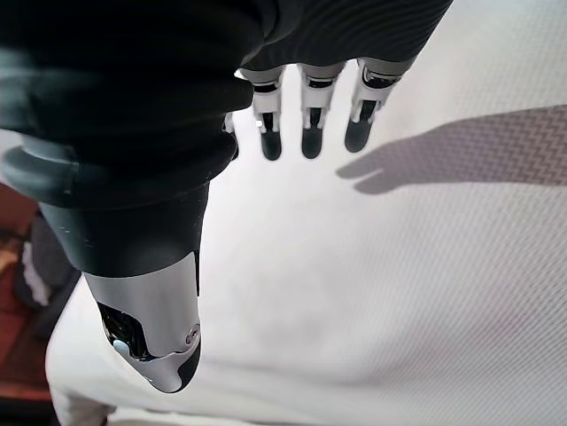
Operator: In this image, which is closer: the spot at (417, 401) or the spot at (490, 237)?
Robot: the spot at (490, 237)
Operator: Checking: how far is the spot at (304, 114) from my camera right now?
Robot: roughly 13.6 cm
Operator: which one closer to camera, the spot at (281, 74) or the spot at (417, 280)?
Robot: the spot at (281, 74)
Operator: the depth at the spot at (223, 343)?
Robot: roughly 26.6 cm
Operator: For this image, determine the depth of the spot at (241, 234).
Robot: roughly 24.7 cm
Operator: Give the 3D distance separating the spot at (490, 237) and the spot at (417, 280).
Robot: roughly 4.1 cm
